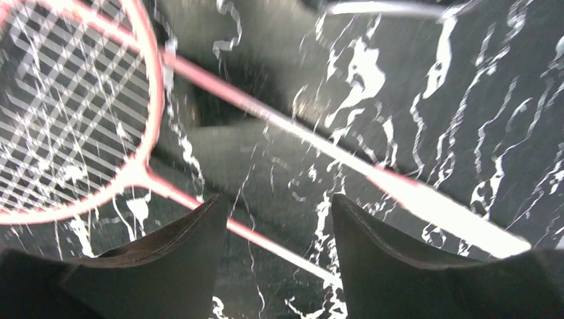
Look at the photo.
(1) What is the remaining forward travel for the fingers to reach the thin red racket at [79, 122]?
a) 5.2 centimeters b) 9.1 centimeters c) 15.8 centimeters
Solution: a
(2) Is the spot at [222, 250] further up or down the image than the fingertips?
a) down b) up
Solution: a
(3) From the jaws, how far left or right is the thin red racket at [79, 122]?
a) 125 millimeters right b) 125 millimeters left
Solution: b
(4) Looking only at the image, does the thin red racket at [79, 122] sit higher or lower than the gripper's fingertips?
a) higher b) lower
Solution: a
